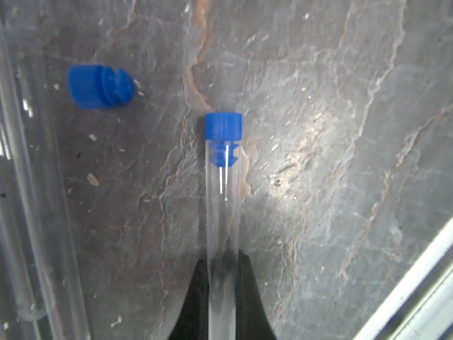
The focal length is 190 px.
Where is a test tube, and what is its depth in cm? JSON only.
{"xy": [223, 123], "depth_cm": 7.7}
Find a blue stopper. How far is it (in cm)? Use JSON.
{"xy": [100, 87], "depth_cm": 7.3}
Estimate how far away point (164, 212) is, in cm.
9.3
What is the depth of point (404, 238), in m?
0.094
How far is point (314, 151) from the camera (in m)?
0.087
